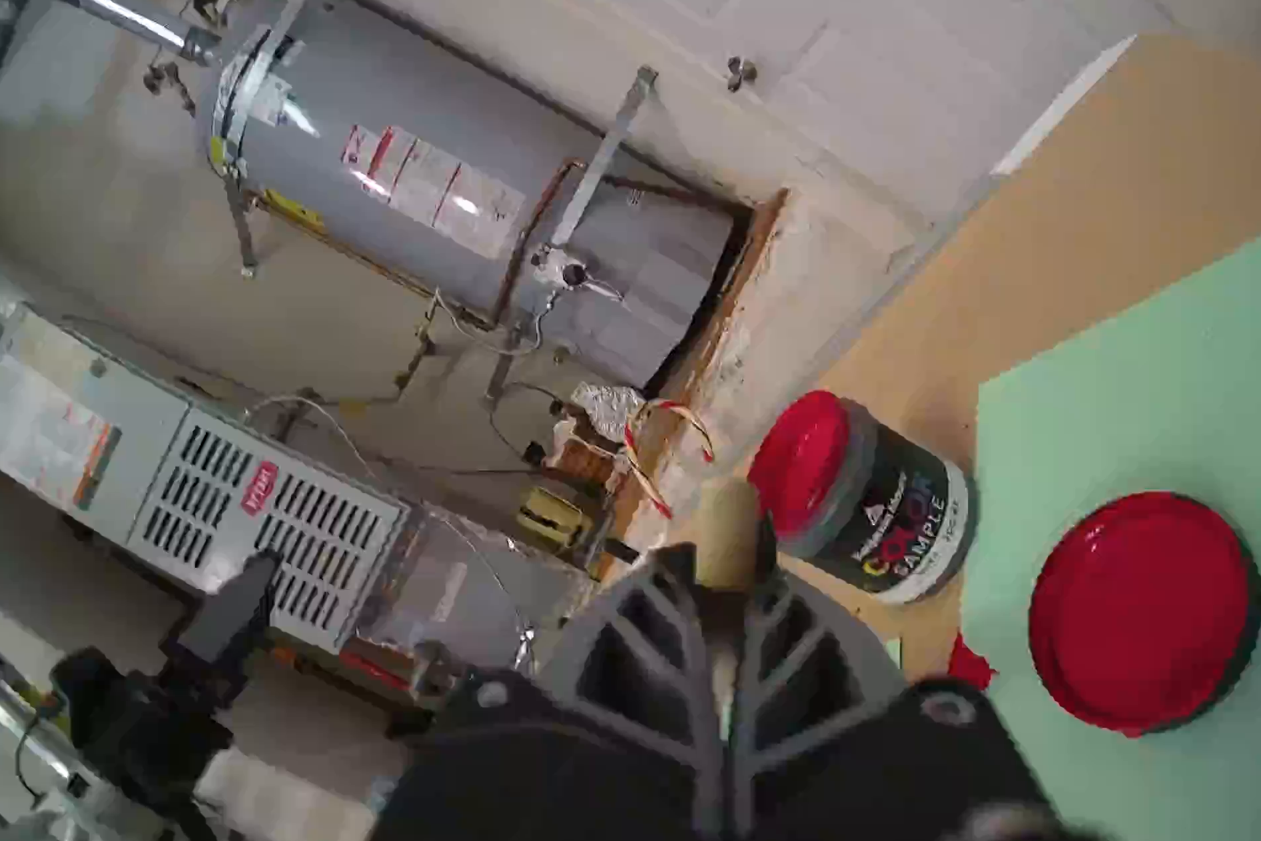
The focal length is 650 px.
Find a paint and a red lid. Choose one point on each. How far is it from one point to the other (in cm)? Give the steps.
Paint: pixel (867, 506), depth ≈ 24.8 cm
Red lid: pixel (1140, 602), depth ≈ 18.0 cm
Gap across the image ≈ 7.1 cm
Depth gap = 24.8 - 18.0 = 6.8 cm
Total distance = √(gap across the image² + depth gap²) = √(7.1² + 6.8²) = 9.8 cm
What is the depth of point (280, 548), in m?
1.283
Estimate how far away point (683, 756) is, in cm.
7.3
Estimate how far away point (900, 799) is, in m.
0.061
